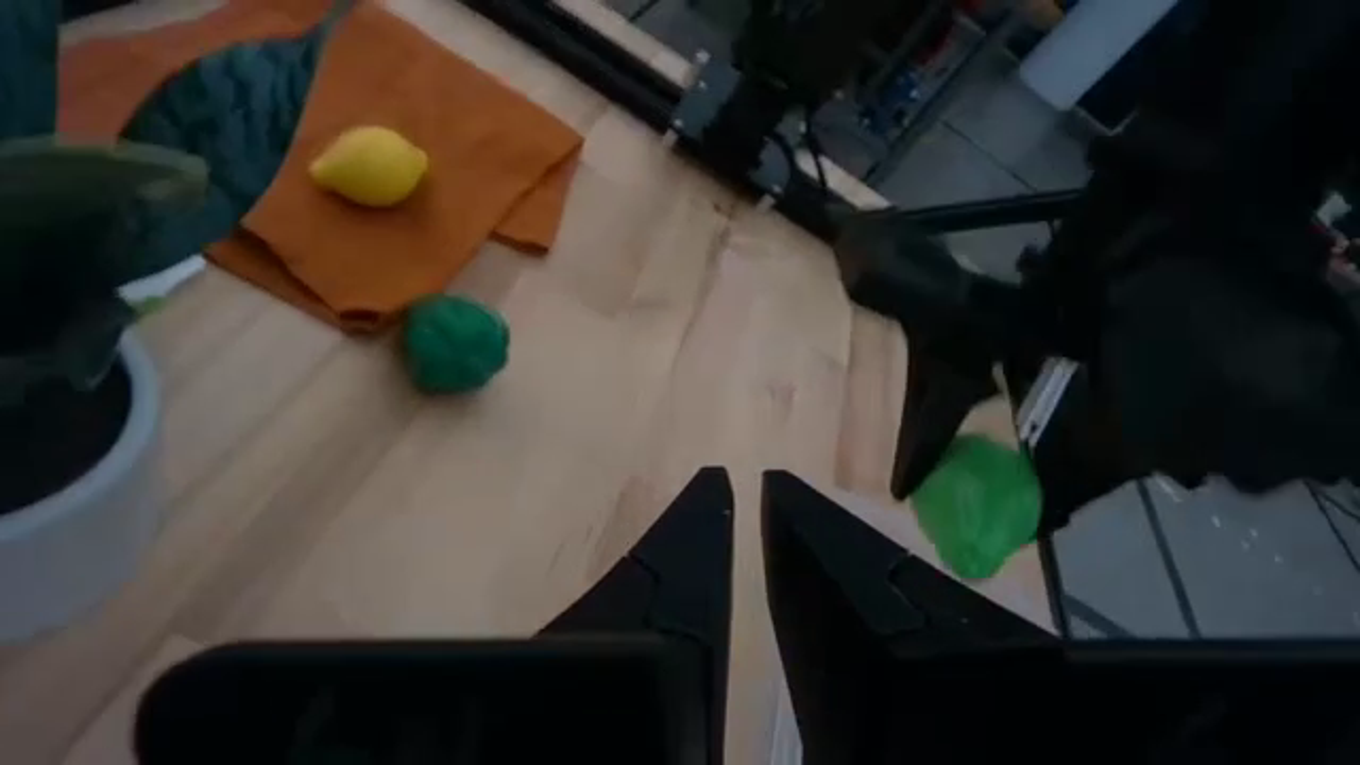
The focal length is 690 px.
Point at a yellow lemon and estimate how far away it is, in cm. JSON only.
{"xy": [370, 166], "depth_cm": 37.6}
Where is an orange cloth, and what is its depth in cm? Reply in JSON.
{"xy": [347, 258], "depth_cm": 36.3}
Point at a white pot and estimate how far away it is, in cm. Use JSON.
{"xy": [77, 538], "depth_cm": 19.6}
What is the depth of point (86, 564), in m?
0.21
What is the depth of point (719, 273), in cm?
55.0
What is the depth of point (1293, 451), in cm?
17.6
